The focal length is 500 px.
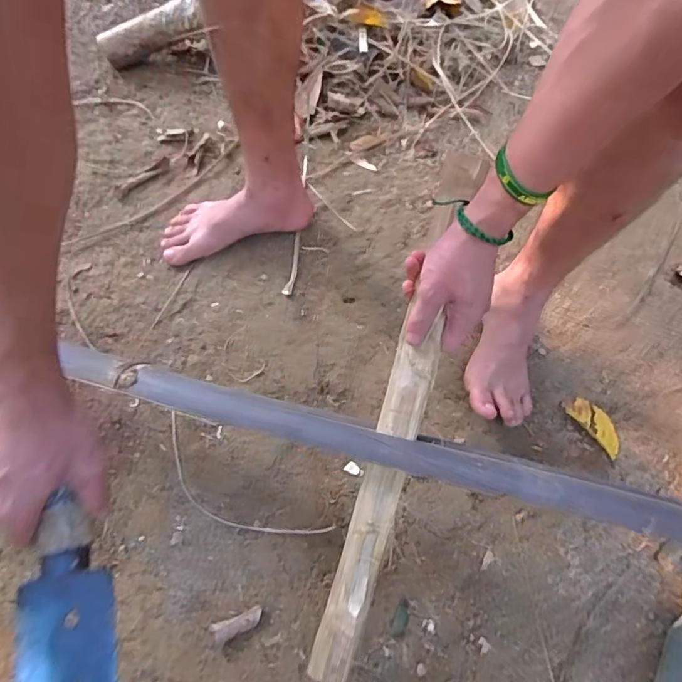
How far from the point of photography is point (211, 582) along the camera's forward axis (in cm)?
60.5

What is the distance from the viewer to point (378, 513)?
0.51 m

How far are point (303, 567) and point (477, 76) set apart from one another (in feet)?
2.89

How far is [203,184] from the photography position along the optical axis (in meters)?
0.87

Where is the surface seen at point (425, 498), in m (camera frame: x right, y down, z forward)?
(0.107, 0.197, 0.633)

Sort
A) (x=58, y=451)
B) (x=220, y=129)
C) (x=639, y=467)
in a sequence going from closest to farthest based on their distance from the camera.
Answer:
1. (x=58, y=451)
2. (x=639, y=467)
3. (x=220, y=129)

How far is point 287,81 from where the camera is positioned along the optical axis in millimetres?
604

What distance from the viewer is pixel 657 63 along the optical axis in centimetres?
29.5

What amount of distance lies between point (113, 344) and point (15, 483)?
0.42 metres

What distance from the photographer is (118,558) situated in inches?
24.16

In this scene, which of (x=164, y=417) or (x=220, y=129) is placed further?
(x=220, y=129)

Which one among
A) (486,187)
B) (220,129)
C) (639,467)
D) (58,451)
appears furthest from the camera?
(220,129)

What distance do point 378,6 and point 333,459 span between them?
823 mm

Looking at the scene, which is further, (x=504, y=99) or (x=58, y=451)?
(x=504, y=99)

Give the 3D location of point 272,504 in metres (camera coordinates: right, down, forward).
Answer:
(-0.087, 0.209, 0.642)

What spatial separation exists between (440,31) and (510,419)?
2.370ft

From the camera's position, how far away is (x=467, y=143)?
35.68 inches

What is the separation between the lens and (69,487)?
15.74 inches

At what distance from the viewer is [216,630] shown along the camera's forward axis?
573mm

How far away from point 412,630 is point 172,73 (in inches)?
40.91

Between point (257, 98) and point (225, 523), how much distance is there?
1.706ft

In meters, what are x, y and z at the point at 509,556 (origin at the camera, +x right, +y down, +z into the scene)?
(0.203, 0.259, 0.607)
